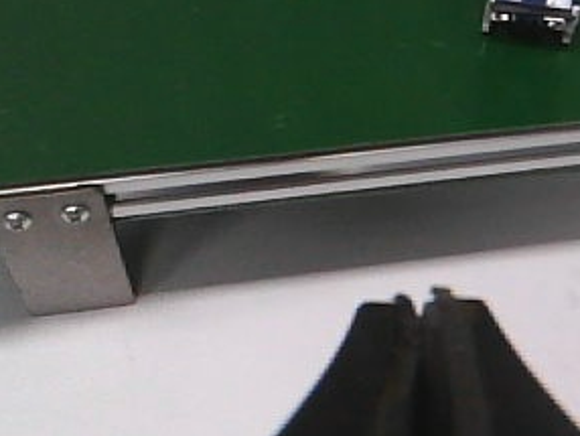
(1) Check if pixel column 49, row 100 is closer to camera than pixel column 532, row 240.
Solution: yes
(2) Hey, which is nearer the camera, pixel column 130, row 374 or pixel column 357, row 327? Answer in a sentence.
Solution: Looking at pixel column 130, row 374 and pixel column 357, row 327, what sits nearer the lens is pixel column 357, row 327.
(3) What distance is pixel column 61, row 187 from the camera at? Roughly is fine. Answer in a sentence.
Solution: Looking through the camera, pixel column 61, row 187 is about 30 centimeters away.
(4) How far away does pixel column 25, row 128 sit from the point where this was shot? Roughly is fine. Answer in a sentence.
Solution: Looking through the camera, pixel column 25, row 128 is about 30 centimeters away.
(5) From the camera's point of view, is pixel column 398, row 262 more than 50 centimeters away?
Solution: no
(6) Tell me how far it is between pixel column 357, row 327 and pixel column 49, row 100. Roughly is fine. Answer in a sentence.
Solution: The straight-line distance between pixel column 357, row 327 and pixel column 49, row 100 is 22 centimeters.
